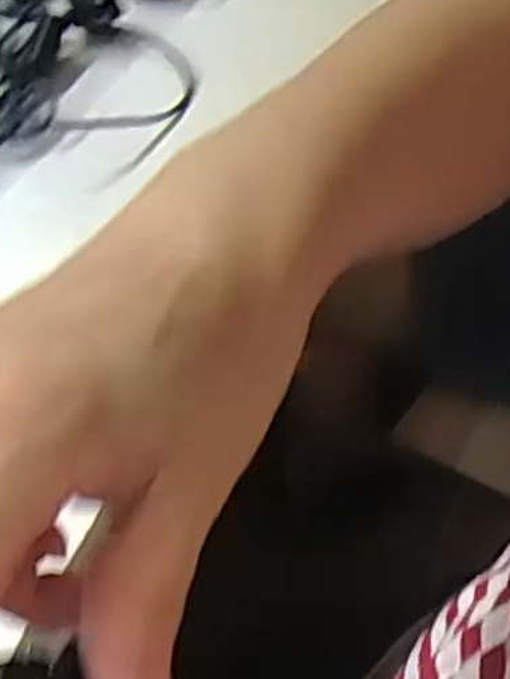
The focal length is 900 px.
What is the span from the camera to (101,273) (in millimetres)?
187

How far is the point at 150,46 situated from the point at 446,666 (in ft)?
1.178

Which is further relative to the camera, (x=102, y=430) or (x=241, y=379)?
(x=241, y=379)

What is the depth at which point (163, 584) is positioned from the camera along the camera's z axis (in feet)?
0.577

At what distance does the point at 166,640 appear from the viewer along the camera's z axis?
174 mm

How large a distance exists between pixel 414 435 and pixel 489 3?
1.470ft

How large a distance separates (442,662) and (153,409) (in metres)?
0.194

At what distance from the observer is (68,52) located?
20.25 inches

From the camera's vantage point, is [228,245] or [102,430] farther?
[228,245]

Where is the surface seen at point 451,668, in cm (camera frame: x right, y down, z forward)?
(6.8, 11.4, 31.0)

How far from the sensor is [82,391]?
0.163m

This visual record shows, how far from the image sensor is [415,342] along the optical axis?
67.1 centimetres

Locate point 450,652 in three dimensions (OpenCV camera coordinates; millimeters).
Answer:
(69, 111, 316)

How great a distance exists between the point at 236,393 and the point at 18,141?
0.306 meters

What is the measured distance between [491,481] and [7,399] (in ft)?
1.864

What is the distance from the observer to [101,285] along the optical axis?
183 mm

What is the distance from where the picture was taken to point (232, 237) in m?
0.196

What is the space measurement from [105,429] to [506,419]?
0.578 meters

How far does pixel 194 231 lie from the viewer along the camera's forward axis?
0.638 ft

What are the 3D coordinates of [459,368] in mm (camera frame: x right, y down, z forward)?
(158, 23, 693)
